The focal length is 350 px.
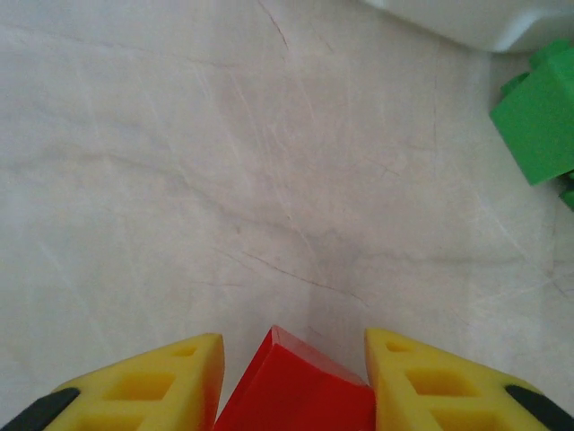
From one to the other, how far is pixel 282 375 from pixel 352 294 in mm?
45

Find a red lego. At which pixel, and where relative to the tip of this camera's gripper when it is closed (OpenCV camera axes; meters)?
(296, 391), offset (0.001, 0.003, -0.017)

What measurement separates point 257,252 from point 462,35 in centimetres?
10.0

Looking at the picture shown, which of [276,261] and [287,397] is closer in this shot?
[287,397]

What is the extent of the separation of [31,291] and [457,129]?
6.30 inches

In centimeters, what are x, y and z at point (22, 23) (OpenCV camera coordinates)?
(-10.7, -7.9, 14.4)

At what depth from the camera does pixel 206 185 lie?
125mm

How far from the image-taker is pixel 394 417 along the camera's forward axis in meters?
0.062

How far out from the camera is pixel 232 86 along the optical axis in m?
0.131

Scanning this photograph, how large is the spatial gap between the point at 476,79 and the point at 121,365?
0.138 m

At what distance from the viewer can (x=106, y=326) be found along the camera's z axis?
0.393 feet

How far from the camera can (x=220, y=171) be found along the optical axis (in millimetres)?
126

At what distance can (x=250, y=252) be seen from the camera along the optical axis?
0.120 meters

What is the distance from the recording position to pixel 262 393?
3.02 inches

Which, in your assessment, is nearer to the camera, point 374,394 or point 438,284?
point 374,394

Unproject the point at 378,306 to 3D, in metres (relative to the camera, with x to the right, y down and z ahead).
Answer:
(0.031, 0.029, 0.113)

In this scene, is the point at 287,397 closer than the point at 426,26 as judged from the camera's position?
Yes

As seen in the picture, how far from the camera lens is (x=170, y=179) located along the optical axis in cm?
12.7
